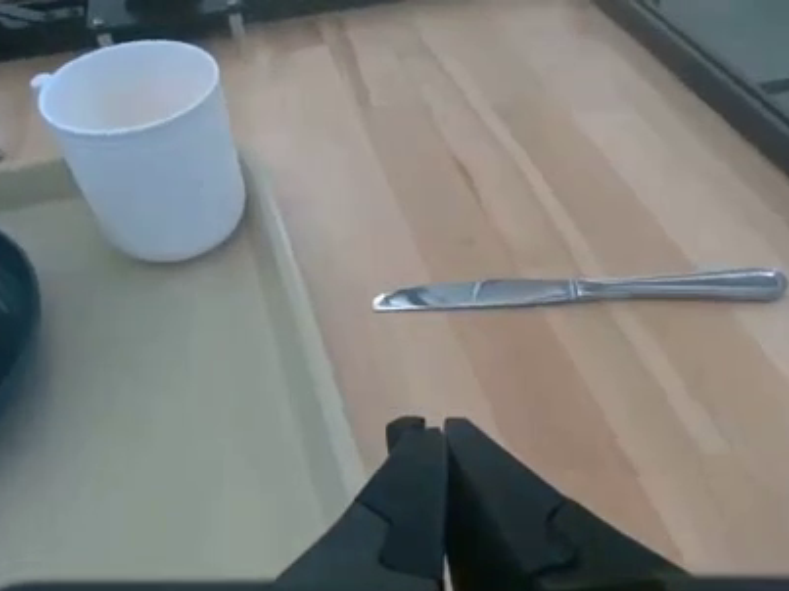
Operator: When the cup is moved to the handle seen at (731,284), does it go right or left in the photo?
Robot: Right.
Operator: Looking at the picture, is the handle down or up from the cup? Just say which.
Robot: Down.
